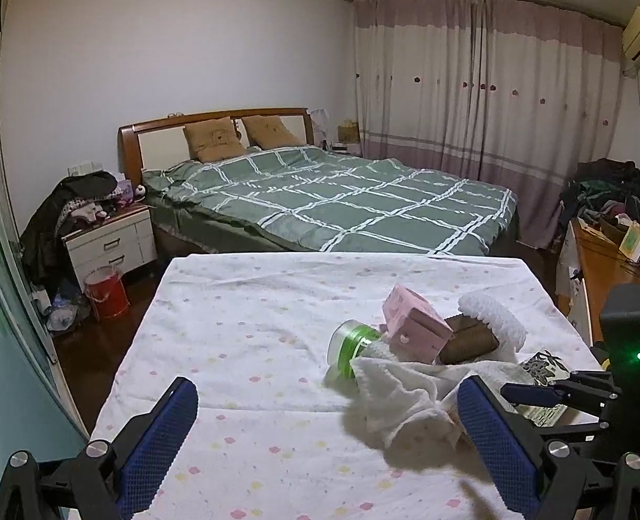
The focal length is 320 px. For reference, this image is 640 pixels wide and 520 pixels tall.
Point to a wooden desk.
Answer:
(602, 263)

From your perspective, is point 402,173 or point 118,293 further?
point 402,173

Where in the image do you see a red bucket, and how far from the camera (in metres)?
(106, 292), 1.462 metres

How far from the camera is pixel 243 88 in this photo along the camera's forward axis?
2451mm

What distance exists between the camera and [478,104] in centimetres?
253.7

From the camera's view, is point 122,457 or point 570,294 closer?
point 122,457

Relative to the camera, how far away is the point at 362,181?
75.60 inches

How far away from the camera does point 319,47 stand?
2.89 meters

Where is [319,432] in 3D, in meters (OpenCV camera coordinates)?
(-0.001, 0.149, 0.249)

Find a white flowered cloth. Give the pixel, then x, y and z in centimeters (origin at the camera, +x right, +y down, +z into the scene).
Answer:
[249,367], at (-7.6, 11.3, 32.1)

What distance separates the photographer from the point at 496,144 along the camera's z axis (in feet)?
8.44

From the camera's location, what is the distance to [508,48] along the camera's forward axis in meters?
2.12

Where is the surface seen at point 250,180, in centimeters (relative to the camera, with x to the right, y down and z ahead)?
(-43.2, -50.4, 193.7)

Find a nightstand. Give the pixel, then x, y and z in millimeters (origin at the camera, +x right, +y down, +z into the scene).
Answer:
(111, 242), at (-1228, -132, 1599)

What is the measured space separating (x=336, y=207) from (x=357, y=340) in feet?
3.83

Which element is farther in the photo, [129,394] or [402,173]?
[402,173]

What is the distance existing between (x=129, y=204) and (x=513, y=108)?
127.41 inches

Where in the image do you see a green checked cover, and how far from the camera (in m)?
[342, 201], 1.512 m

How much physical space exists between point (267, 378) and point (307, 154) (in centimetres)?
249.2

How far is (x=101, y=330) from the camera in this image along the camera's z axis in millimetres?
1428

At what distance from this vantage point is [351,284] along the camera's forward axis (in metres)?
0.47

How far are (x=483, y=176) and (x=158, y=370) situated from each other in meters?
3.14
